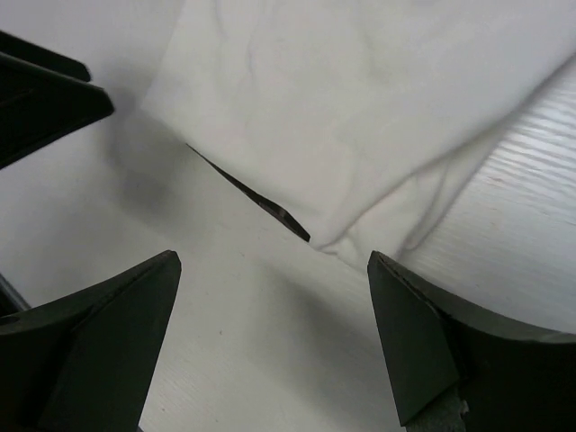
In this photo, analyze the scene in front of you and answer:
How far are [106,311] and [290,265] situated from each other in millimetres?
144

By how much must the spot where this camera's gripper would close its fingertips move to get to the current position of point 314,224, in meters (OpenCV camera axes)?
(0.021, -0.015, 0.046)

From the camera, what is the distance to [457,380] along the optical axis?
0.239ft

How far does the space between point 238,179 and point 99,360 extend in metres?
0.149

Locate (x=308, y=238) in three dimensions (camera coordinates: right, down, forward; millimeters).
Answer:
(11, 10, 201)

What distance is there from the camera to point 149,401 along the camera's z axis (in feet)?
0.991

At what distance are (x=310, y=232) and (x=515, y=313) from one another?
0.107 meters

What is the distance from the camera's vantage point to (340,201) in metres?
0.183

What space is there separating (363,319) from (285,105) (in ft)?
0.433

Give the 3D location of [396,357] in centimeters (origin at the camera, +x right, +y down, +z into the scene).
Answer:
(3.5, 4.4, 11.3)

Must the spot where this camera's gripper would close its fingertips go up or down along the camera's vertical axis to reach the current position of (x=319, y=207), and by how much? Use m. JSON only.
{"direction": "up", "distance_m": 0.024}

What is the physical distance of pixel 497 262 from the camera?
16.7cm

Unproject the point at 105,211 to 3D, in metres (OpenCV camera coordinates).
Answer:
(-0.168, -0.010, 0.323)

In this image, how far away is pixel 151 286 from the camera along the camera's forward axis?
0.119 metres

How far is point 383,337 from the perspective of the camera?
0.128m

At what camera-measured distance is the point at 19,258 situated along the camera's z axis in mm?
417

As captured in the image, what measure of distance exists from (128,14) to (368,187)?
270mm

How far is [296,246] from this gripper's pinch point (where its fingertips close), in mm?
74

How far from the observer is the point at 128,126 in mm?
302

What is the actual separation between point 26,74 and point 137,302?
0.428 ft

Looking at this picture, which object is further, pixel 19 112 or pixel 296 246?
pixel 296 246

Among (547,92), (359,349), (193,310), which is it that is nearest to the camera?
(547,92)

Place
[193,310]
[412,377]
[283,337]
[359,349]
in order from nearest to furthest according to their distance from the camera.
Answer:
[412,377] → [359,349] → [283,337] → [193,310]

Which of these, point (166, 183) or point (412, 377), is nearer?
point (412, 377)

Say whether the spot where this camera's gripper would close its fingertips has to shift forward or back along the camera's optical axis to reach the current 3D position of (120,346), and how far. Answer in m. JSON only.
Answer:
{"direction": "back", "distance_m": 0.052}

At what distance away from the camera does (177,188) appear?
0.274 m

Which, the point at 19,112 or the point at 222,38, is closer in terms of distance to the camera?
the point at 19,112
